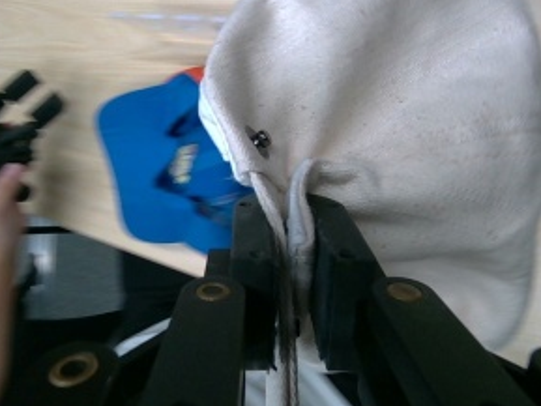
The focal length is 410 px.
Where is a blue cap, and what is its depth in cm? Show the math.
Location: (180, 189)
Endpoints: (144, 89), (203, 251)
Apparent span = sqrt((203 - 144)**2 + (251 - 89)**2) = 172 px
Real span ~ 16.4 cm
Distance from the camera = focal length * real span / apparent span = 410 * 16.4 / 172 = 39.1 cm
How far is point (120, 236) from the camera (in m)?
0.491
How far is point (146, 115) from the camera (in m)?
0.403
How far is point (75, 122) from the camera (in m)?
0.496
